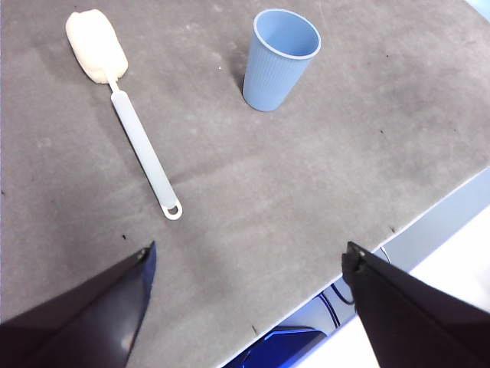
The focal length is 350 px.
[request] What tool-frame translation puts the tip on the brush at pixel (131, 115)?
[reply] 5.3 inches left, 0.3 inches up and 11.0 inches forward
